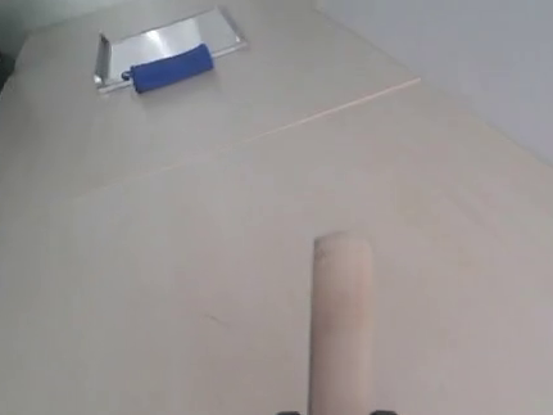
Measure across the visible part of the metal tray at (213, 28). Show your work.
Actual span ≈ 30.2 cm
Opposite edges: (97, 64), (236, 29)
Apparent span = sqrt((236 - 97)^2 + (64 - 29)^2) = 143 px
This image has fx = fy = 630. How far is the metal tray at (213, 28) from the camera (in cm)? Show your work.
Distance = focal length * actual span / apparent span = 630 * 30.2 / 143 = 133.0 cm
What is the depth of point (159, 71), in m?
1.155
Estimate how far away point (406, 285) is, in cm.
53.6
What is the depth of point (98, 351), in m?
0.564
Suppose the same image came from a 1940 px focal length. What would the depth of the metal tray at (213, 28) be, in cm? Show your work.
Distance = focal length * actual span / apparent span = 1940 * 30.2 / 143 = 409.7 cm
